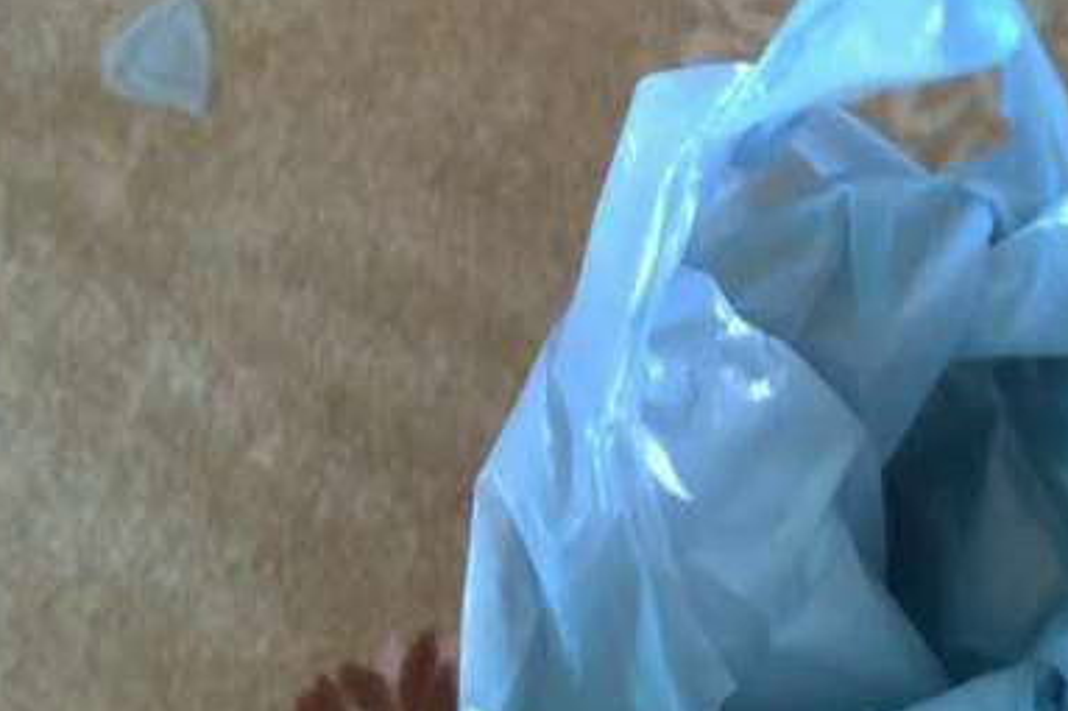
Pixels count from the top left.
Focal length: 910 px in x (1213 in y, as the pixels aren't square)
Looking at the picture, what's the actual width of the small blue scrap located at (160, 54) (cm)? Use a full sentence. The breadth of the small blue scrap located at (160, 54) is about 5.9 cm.
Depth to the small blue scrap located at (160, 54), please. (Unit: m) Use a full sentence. Measured from the camera, the small blue scrap located at (160, 54) is 0.493 m away.
